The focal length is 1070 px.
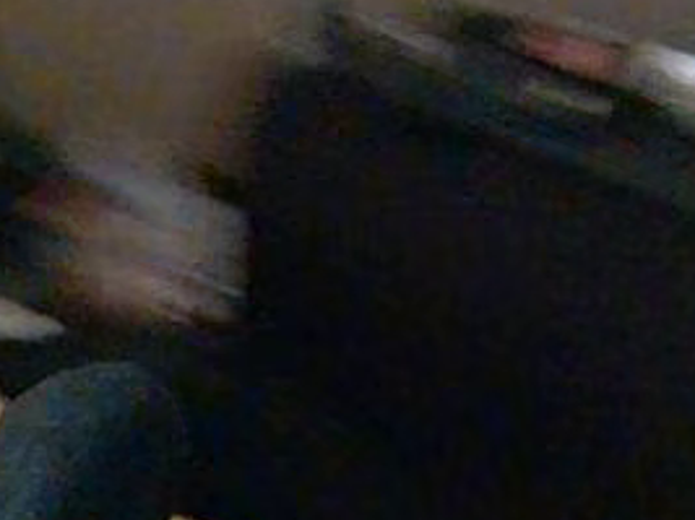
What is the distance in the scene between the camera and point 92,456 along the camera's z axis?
81mm

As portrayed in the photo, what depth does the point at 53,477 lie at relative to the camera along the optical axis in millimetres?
75

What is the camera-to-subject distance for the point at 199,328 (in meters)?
0.89

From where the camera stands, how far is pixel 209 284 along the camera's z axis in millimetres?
872

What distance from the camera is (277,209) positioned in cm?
78.9
